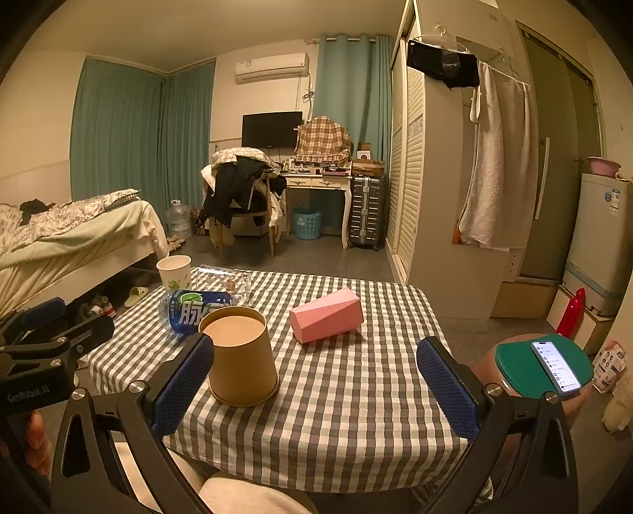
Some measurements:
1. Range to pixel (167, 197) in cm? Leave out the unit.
311.7
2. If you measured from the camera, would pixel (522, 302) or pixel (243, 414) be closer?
pixel (243, 414)
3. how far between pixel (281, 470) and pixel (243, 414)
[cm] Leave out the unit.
7.6
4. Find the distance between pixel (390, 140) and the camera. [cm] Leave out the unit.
228.3
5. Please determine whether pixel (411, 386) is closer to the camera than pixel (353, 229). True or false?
true
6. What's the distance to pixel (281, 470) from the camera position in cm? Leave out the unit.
18.6
